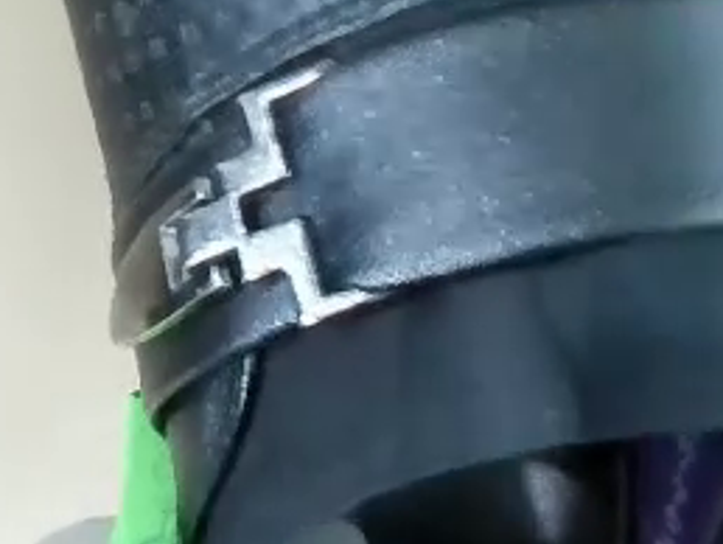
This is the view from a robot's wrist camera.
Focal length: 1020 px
<question>how far apart the spot at pixel (107, 116) and the spot at pixel (82, 186)
1) 27 centimeters 2) 6 centimeters 3) 13 centimeters 4) 3 centimeters</question>
<answer>2)</answer>
<question>What's the 3D distance the spot at pixel (402, 158) to the spot at pixel (707, 281)?
1) 3 centimeters 2) 2 centimeters 3) 5 centimeters</question>
<answer>1)</answer>
<question>please estimate depth for the little metal buckle at (239, 211)
1) 3 centimeters 2) 10 centimeters 3) 4 centimeters 4) 7 centimeters</question>
<answer>2)</answer>
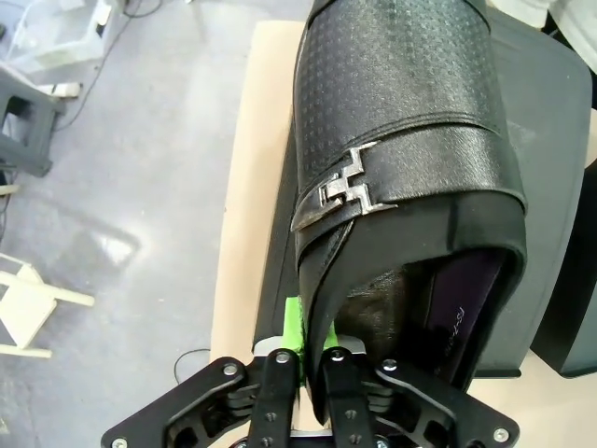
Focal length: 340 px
<question>how far apart the spot at pixel (105, 186) and the stand at (550, 141)
1) 33 centimeters 2) 17 centimeters 3) 129 centimeters 4) 65 centimeters</question>
<answer>3)</answer>
<question>What's the 3D distance the spot at pixel (182, 354) to the spot at pixel (380, 131)?
1) 120 centimeters 2) 83 centimeters 3) 58 centimeters 4) 171 centimeters</question>
<answer>1)</answer>
<question>please estimate depth for the stand at (550, 141)
1) 50 centimeters 2) 29 centimeters 3) 17 centimeters 4) 10 centimeters</question>
<answer>3)</answer>
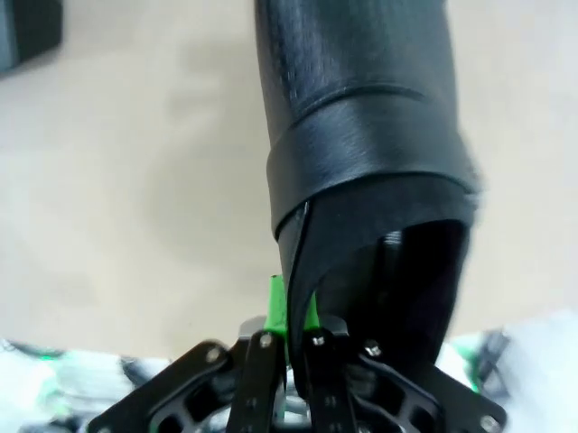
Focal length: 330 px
<question>how far apart the spot at pixel (116, 146) and the shoe at (361, 135)
1) 10 centimeters 2) 28 centimeters 3) 14 centimeters 4) 20 centimeters</question>
<answer>4)</answer>
<question>What's the 3D distance the spot at pixel (563, 173) to the spot at pixel (23, 167)?
1) 51 centimeters 2) 88 centimeters</question>
<answer>1)</answer>
<question>please estimate depth for the shoe at (361, 135)
1) 23 centimeters 2) 14 centimeters 3) 36 centimeters 4) 9 centimeters</question>
<answer>4)</answer>
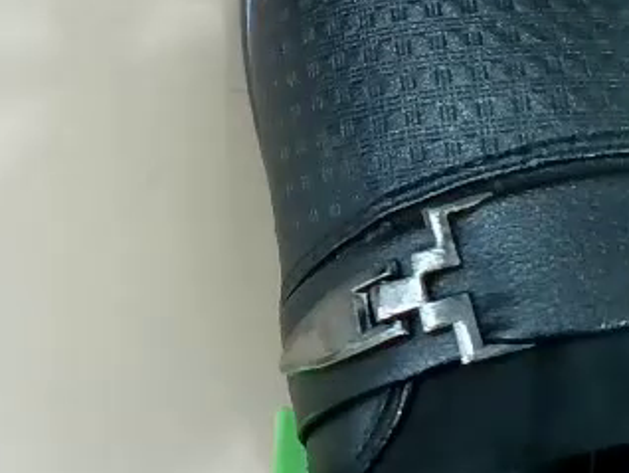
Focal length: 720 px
<question>how far apart the black shoe at (499, 157) and the spot at pixel (133, 337)
1) 8 centimeters 2) 24 centimeters 3) 14 centimeters 4) 44 centimeters</question>
<answer>3)</answer>
<question>What's the 3D distance the spot at pixel (558, 287) to the spot at pixel (22, 157)?
1) 14 centimeters 2) 10 centimeters 3) 21 centimeters</question>
<answer>1)</answer>
<question>please estimate depth for the spot at pixel (558, 287)
1) 9 centimeters 2) 19 centimeters</question>
<answer>1)</answer>
